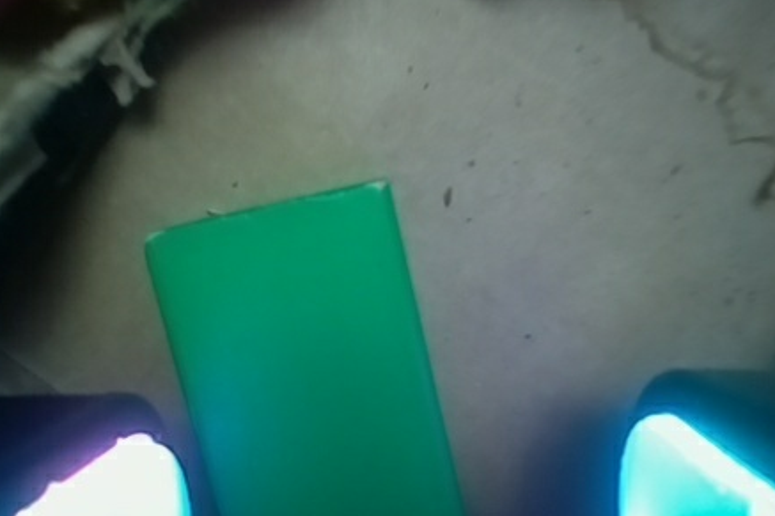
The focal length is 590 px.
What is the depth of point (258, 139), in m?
0.11
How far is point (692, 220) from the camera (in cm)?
11.1
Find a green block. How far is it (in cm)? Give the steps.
Position in the image: (288, 305)
Edges: (209, 461), (439, 408)
Size in pixels = sqrt((439 - 209)^2 + (461 - 408)^2) = 236 px
Real size: about 3.8 cm
Distance from the camera = focal length * real size / size in pixels = 590 * 3.8 / 236 = 9.5 cm
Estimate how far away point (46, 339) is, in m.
0.11
